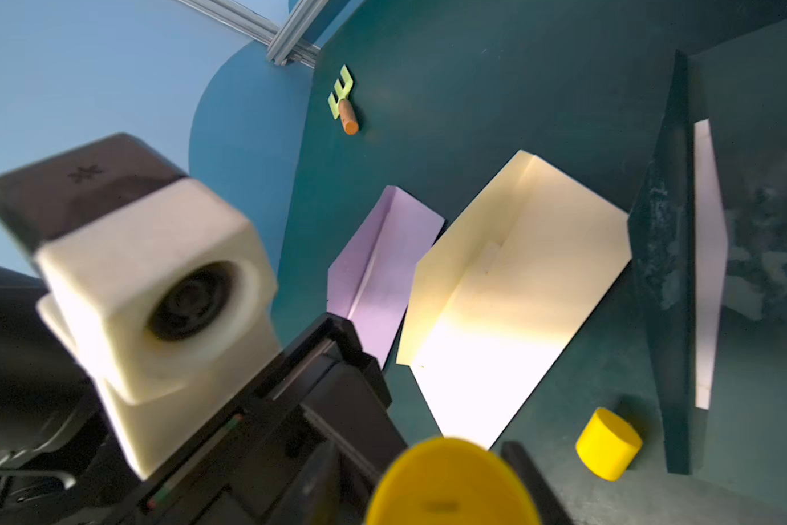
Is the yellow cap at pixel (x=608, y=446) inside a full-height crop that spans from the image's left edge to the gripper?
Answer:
no
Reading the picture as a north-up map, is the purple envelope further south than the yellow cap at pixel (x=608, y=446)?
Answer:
no
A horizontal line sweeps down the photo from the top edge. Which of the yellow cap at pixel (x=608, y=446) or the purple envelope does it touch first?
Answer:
the purple envelope
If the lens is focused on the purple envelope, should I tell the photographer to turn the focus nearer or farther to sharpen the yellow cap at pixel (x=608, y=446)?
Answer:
nearer
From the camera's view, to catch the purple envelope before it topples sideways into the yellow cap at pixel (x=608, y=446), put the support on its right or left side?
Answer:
right
